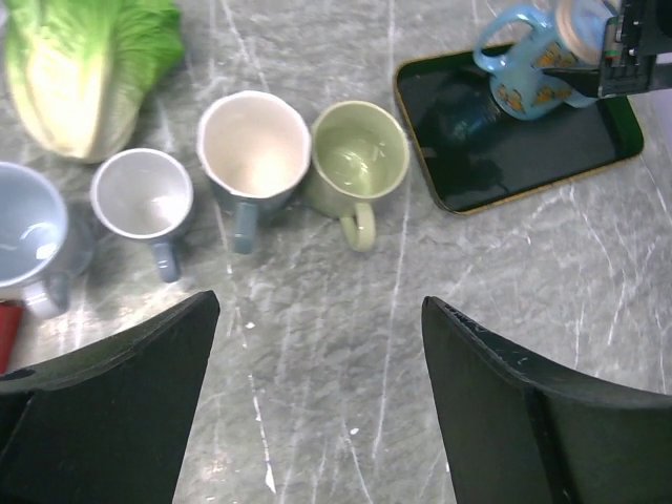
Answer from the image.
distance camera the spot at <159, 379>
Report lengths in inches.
4.0 in
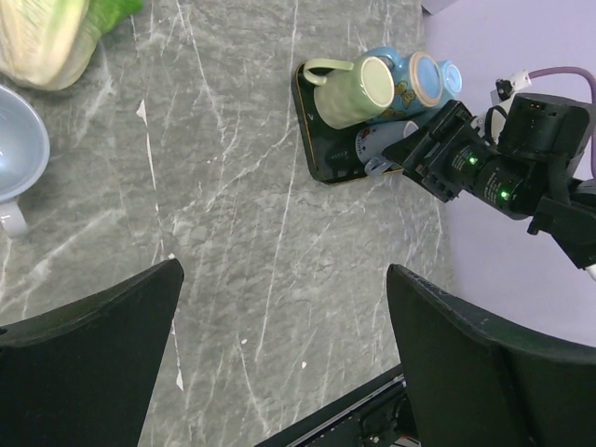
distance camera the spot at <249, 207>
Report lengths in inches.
18.7 in
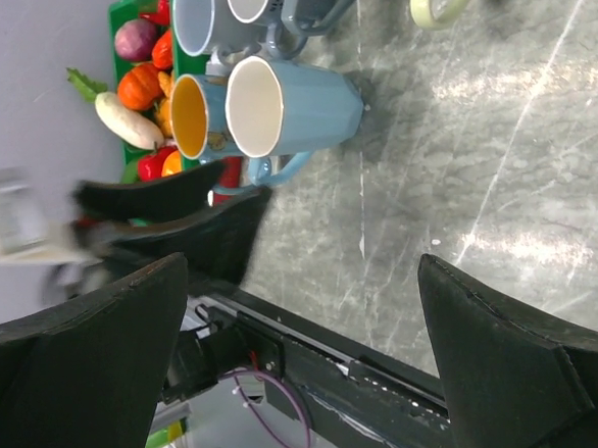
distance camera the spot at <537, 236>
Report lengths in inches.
11.3 in
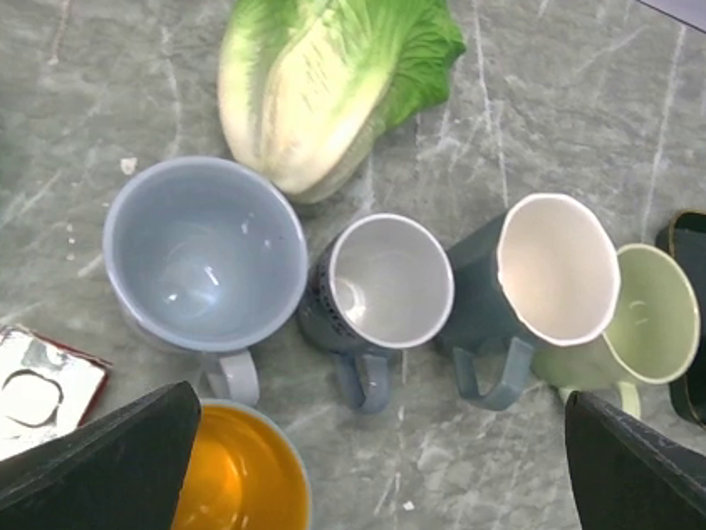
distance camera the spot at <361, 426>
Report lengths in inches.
15.5 in
